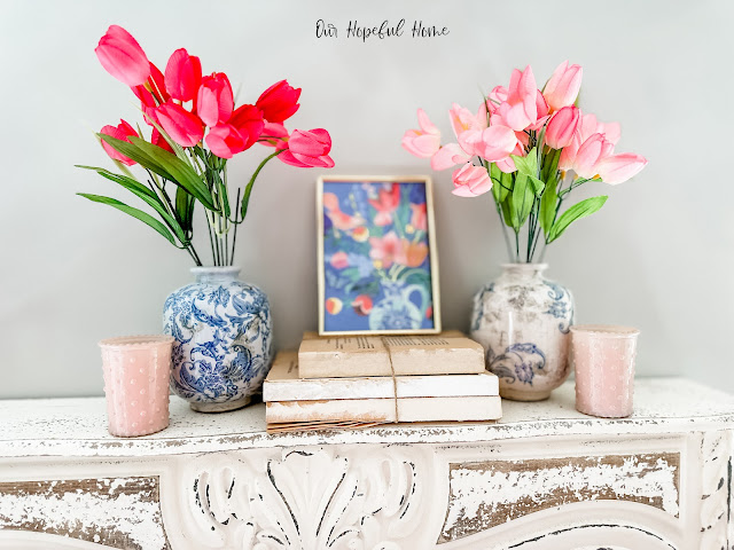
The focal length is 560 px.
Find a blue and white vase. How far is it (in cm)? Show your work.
Location: (218, 339)
Edge pixels: (217, 267), (219, 411)
Apparent size = √((219 − 217)² + (411 − 267)²) = 144 px
Real size ≈ 14.1 cm
Distance = focal length × real size ÷ apparent size = 560 × 14.1 ÷ 144 = 54.8 cm
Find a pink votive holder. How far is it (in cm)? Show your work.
Location: (137, 383)
Edge pixels: (135, 435), (138, 336)
Apparent size = √((138 − 135)² + (435 − 336)²) = 99 px
Real size ≈ 8.9 cm
Distance = focal length × real size ÷ apparent size = 560 × 8.9 ÷ 99 = 50.3 cm
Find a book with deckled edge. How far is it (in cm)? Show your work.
Location: (387, 409)
Edge pixels: (265, 411), (501, 407)
Apparent size = √((501 − 265)² + (411 − 407)²) = 236 px
Real size ≈ 21.5 cm
Distance = focal length × real size ÷ apparent size = 560 × 21.5 ÷ 236 = 51.0 cm
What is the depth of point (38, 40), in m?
0.638
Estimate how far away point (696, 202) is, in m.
0.699
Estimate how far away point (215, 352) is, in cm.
54.1
